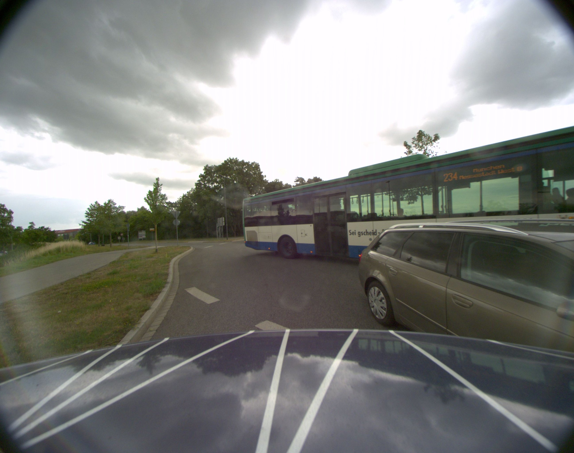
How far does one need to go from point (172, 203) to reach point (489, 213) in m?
71.8

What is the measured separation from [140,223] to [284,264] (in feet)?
244

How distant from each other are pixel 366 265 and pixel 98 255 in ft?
71.3

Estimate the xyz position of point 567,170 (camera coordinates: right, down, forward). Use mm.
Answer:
(4794, -994, 3458)

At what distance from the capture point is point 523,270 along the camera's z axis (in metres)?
1.42

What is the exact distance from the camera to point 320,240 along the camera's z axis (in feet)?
23.5

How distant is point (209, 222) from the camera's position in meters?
46.5

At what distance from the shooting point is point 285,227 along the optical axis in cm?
842

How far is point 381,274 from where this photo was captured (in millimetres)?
2791

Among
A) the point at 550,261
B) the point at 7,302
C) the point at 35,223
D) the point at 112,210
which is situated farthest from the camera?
the point at 35,223

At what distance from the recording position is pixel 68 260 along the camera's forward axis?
13.8 metres

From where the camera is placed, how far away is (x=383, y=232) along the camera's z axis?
565 centimetres

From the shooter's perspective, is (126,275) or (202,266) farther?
(202,266)

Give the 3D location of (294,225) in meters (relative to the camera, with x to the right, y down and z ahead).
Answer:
(0.25, -0.11, 8.09)

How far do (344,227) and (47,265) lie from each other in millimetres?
16783

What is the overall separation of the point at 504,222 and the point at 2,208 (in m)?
36.6

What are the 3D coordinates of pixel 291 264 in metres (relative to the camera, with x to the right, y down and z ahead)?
(0.13, 1.43, 8.17)

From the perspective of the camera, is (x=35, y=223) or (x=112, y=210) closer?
(x=112, y=210)

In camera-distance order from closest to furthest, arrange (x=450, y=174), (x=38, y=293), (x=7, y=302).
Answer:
(x=450, y=174) < (x=7, y=302) < (x=38, y=293)

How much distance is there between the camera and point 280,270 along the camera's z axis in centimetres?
712

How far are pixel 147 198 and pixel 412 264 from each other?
15.8 m

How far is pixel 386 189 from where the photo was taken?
751 centimetres
